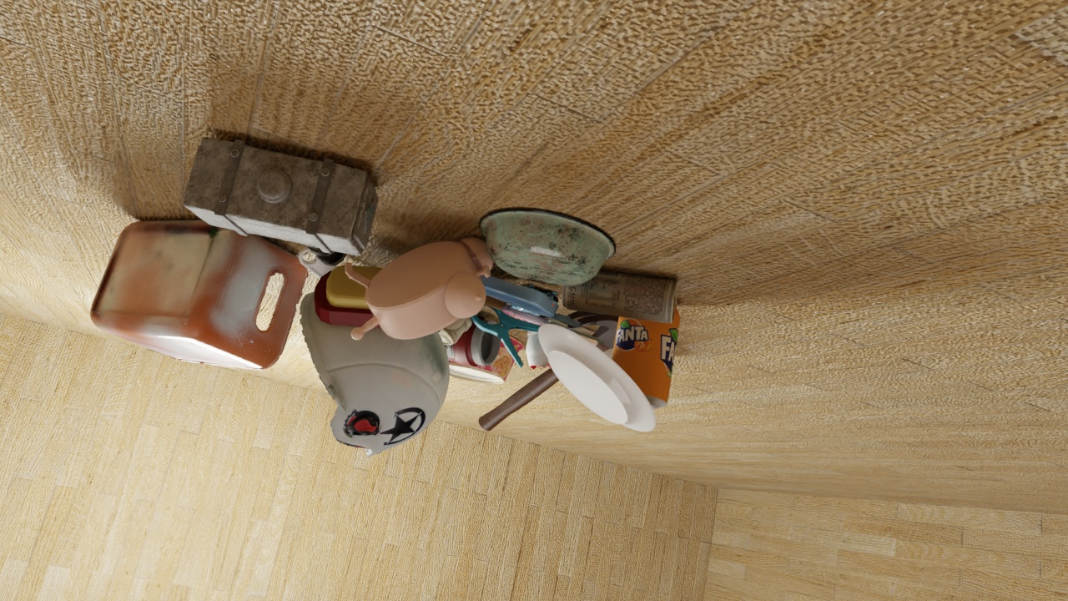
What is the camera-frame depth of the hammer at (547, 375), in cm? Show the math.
Edge pixels: (478, 418), (615, 324)
Real size across the line of sight ≈ 25.4 cm
Apparent size = √((615 - 478)² + (418 - 324)²) = 166 px
Focal length ≈ 770 px
Distance = focal length · real size / apparent size = 770 · 25.4 / 166 = 117.8 cm
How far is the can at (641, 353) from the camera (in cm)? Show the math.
Edge pixels: (674, 311), (659, 407)
Real size across the line of sight ≈ 12.6 cm
Apparent size = √((674 - 659)² + (407 - 311)²) = 97 px
Distance = focal length · real size / apparent size = 770 · 12.6 / 97 = 100.0 cm
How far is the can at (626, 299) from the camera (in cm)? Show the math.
Edge pixels: (563, 287), (675, 301)
Real size across the line of sight ≈ 13.7 cm
Apparent size = √((675 - 563)² + (301 - 287)²) = 113 px
Distance = focal length · real size / apparent size = 770 · 13.7 / 113 = 93.4 cm
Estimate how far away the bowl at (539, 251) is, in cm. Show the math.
Edge pixels: (479, 226), (615, 251)
Real size across the line of sight ≈ 15.6 cm
Apparent size = √((615 - 479)² + (251 - 226)²) = 138 px
Distance = focal length · real size / apparent size = 770 · 15.6 / 138 = 87.0 cm
